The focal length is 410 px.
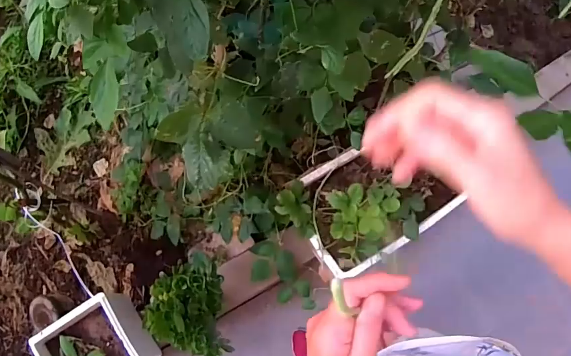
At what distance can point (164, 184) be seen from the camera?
1.42 m

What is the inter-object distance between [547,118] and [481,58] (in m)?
0.11

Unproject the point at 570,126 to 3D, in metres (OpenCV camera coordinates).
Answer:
(0.330, -0.054, 0.392)

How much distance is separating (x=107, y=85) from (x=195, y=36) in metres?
0.15

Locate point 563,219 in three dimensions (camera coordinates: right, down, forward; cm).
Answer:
(18.4, 3.4, 22.9)

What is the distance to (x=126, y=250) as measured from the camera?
140.1 cm

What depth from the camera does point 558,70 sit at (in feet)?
4.63

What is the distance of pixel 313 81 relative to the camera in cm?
75.7

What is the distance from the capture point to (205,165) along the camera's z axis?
2.396 feet

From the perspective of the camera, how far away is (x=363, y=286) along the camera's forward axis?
0.30 m

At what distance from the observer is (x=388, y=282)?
0.984ft

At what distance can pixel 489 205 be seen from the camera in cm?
23.1

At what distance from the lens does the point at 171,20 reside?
16.56 inches

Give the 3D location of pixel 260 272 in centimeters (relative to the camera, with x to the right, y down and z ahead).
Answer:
(-8.2, 28.5, 122.4)
